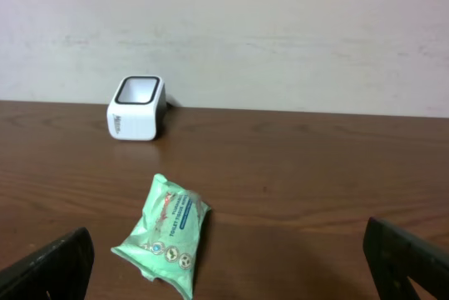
### Using a heat-style depth colormap where near is light and far is dark, would the scanner or the packet at (162, 233) be the darker patch? Answer the packet at (162, 233) or the scanner.
The scanner

### Would the lens need a shorter focus distance for the packet at (162, 233) than for the scanner?
Yes

### Suppose a camera move to centre the scanner is too large. Which side of centre will the scanner end up on, left or right?
Right

### Taking the top-left corner as the origin, which would have the maximum y pixel coordinate, the scanner or the packet at (162, 233)?
The packet

